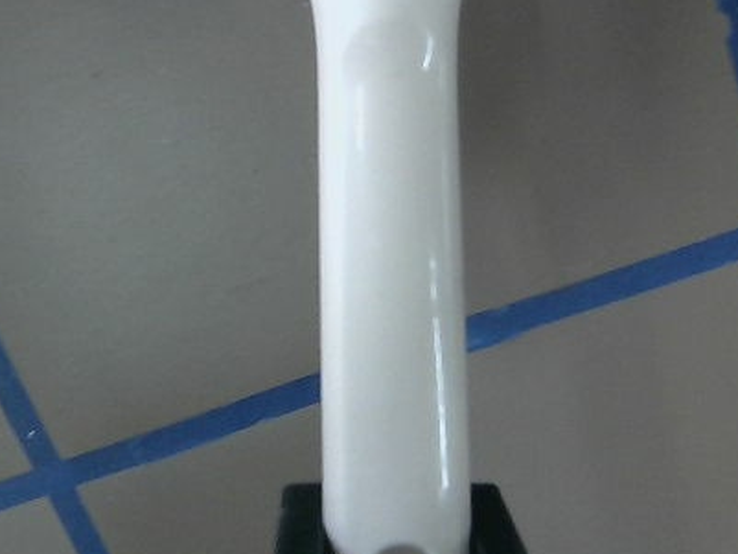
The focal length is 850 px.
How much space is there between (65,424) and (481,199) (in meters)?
0.146

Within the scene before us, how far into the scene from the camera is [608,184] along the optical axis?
24.7cm

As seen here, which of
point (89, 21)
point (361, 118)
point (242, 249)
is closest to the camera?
point (361, 118)

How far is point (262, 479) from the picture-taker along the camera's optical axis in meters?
0.274

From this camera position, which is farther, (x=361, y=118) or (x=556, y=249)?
(x=556, y=249)

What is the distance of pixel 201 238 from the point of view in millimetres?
249

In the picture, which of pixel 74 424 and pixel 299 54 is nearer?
pixel 299 54

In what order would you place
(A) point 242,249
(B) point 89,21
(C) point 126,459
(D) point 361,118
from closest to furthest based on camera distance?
(D) point 361,118
(B) point 89,21
(A) point 242,249
(C) point 126,459

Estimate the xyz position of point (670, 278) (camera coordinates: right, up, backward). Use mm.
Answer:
(89, 0, -256)

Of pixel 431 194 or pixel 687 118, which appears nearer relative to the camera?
pixel 431 194

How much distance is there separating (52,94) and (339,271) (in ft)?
0.450

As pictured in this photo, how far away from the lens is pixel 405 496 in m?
0.137

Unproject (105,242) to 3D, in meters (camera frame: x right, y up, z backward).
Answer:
(-0.078, 0.010, -0.249)

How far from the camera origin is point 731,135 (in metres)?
0.243

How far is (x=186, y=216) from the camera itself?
9.72 inches

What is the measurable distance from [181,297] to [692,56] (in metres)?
0.162

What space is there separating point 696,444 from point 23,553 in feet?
0.719

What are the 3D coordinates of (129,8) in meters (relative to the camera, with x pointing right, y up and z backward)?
(-0.066, 0.074, -0.228)

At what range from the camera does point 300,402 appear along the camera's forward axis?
10.48 inches

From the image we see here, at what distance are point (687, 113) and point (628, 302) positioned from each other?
5.8 centimetres

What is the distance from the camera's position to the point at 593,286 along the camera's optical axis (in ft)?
0.840

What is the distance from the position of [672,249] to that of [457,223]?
135 millimetres

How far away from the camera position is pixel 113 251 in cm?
25.0
